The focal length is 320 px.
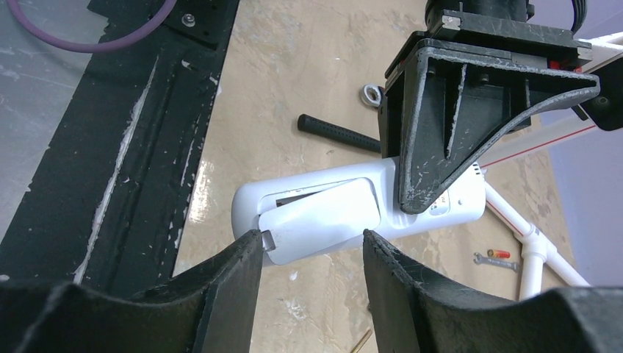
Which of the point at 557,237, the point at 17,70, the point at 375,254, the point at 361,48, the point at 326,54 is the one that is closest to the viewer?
the point at 375,254

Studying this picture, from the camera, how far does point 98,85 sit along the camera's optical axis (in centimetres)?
27.3

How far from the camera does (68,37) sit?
273 millimetres

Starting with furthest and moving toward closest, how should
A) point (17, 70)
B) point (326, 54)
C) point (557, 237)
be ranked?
point (557, 237)
point (326, 54)
point (17, 70)

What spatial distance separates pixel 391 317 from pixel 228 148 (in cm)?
26.4

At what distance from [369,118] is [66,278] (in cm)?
36.1

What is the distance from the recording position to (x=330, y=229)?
0.511ft

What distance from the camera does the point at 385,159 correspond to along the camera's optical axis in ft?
0.58

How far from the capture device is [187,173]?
29.1 centimetres

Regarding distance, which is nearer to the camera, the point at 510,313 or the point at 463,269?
the point at 510,313

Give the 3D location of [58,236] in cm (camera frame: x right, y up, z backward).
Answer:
(-18.7, -4.0, -22.8)

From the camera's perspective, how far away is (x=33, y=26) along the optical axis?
24.9cm

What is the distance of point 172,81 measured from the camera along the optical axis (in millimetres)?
311

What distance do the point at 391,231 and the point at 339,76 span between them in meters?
0.32

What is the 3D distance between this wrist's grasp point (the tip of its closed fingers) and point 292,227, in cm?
1.1

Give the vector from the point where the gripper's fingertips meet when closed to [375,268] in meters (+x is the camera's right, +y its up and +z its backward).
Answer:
(0.022, -0.004, 0.037)

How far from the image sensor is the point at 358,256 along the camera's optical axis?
0.35 metres

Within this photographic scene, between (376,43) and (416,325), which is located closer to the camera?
(416,325)

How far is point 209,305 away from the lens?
69mm

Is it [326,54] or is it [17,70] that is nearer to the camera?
[17,70]

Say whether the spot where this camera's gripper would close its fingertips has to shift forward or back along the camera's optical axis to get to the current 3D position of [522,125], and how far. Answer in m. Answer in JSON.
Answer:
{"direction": "forward", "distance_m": 0.059}

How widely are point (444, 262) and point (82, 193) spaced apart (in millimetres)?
405

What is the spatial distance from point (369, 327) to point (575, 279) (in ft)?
1.41

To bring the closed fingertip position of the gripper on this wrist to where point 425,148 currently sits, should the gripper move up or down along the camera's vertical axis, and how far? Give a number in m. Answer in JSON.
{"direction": "up", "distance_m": 0.043}

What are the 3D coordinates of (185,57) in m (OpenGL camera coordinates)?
(-0.136, 0.127, -0.326)

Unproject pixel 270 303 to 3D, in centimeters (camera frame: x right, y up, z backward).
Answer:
(-4.3, -11.2, -29.1)

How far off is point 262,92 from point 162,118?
4.41 inches
